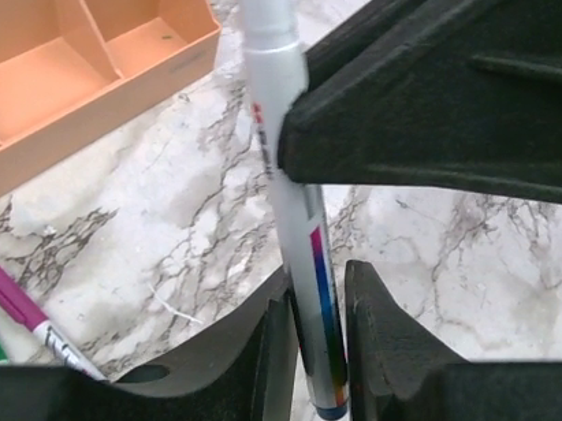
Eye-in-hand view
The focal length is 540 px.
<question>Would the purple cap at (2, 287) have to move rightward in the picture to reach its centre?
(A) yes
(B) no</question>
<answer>A</answer>
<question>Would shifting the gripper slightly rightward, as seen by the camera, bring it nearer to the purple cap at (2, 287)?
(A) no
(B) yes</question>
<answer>A</answer>
